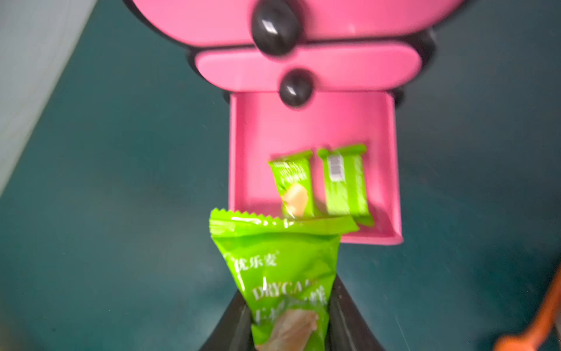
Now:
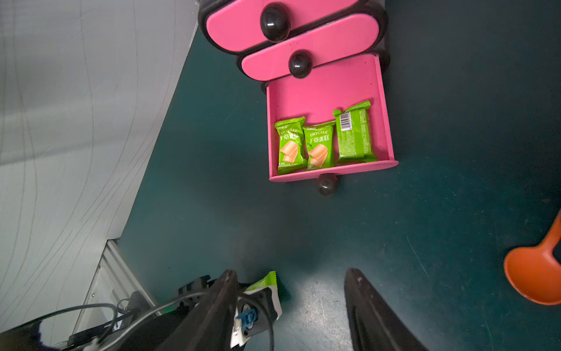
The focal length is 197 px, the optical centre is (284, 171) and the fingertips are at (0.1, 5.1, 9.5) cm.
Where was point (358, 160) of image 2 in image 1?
[351, 218]
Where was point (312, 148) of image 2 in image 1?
[285, 190]
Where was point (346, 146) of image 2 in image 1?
[337, 201]
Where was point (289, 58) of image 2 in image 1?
[283, 74]
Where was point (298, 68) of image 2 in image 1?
[294, 95]
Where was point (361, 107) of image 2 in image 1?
[356, 151]
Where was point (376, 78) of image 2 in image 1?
[387, 123]
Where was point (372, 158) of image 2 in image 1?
[369, 219]
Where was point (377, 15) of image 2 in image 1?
[423, 53]
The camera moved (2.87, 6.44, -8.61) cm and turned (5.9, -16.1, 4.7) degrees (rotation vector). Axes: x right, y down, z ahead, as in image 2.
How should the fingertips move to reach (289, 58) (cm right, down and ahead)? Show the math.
Same point in image 1: (283, 74)
Lens distortion: small
Corrected for the turn = (283, 74) rotated by (-5.9, 16.1, -4.7) degrees = (331, 94)
Disparity in x = 331 − 289 = 42 px
Pixels from centre = 331 − 284 = 47 px
Depth = (focal length × move right − pixels from centre × move ahead) ÷ disparity = (197 × 2.87 − 47 × (-8.61)) ÷ 42 = (565.39 − (-404.67)) ÷ 42 = 970.06 ÷ 42 = 23.1 cm
Right of the camera ≈ 0.6 cm
Down from the camera ≈ -12.4 cm
From the fingertips = (right, down, depth) − fingertips = (0.6, -12.4, 23.1) − (0.1, 5.1, 9.5) = (0.5, -17.5, 13.6) cm
Would closing now pinch that exact spot? no
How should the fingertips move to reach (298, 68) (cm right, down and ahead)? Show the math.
Same point in image 1: (294, 95)
Lens distortion: small
Corrected for the turn = (294, 95) rotated by (-5.9, 16.1, -4.7) degrees = (345, 112)
Disparity in x = 345 − 298 = 47 px
Pixels from centre = 345 − 284 = 61 px
Depth = (focal length × move right − pixels from centre × move ahead) ÷ disparity = (197 × 2.87 − 61 × (-8.61)) ÷ 47 = (565.39 − (-525.21)) ÷ 47 = 1090.6 ÷ 47 = 23.2 cm
Right of the camera ≈ 1.6 cm
Down from the camera ≈ -11.4 cm
From the fingertips = (right, down, depth) − fingertips = (1.6, -11.4, 23.2) − (0.1, 5.1, 9.5) = (1.5, -16.5, 13.7) cm
Would closing now pinch that exact spot? no
